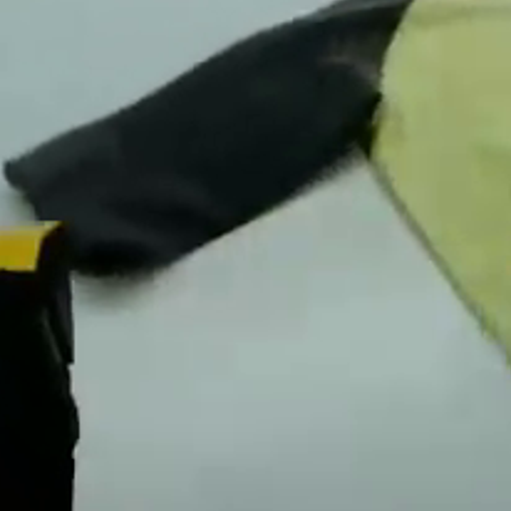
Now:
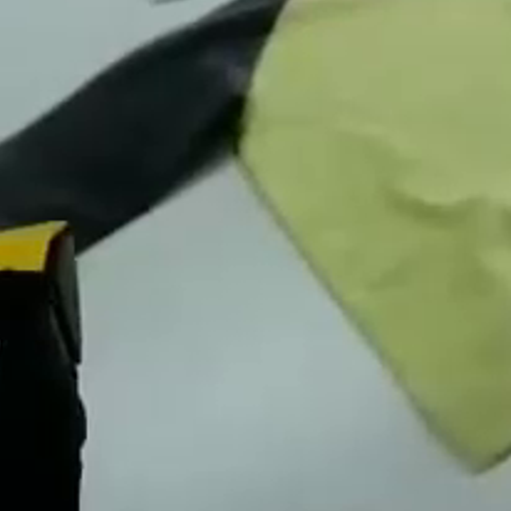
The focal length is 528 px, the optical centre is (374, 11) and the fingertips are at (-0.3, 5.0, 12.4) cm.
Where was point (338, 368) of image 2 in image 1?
[478, 384]
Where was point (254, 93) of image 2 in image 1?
[385, 93]
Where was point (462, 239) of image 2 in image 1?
out of view
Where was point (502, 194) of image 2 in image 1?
out of view
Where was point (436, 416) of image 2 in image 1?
out of view
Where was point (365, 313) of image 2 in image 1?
[506, 329]
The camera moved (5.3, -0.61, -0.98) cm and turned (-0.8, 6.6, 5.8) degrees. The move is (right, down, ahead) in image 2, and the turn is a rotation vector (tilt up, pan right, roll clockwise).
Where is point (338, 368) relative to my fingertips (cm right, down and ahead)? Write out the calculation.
In image 1: (478, 384)
Lens distortion: too large to triangulate
Estimated depth: about 18.6 cm
Right of the camera: about -1.5 cm
Down from the camera: about 15.1 cm
From the fingertips = (right, down, depth) - fingertips = (-1.5, 15.1, 18.6) - (-0.3, 5.0, 12.4) = (-1.2, 10.1, 6.2) cm
Between the fingers? no
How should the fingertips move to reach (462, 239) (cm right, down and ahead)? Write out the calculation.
In image 1: out of view, so can't triangulate
Estimated depth: about 24.8 cm
Right of the camera: about 4.5 cm
Down from the camera: about 11.6 cm
From the fingertips = (right, down, depth) - fingertips = (4.5, 11.6, 24.8) - (-0.3, 5.0, 12.4) = (4.8, 6.6, 12.4) cm
Between the fingers? no
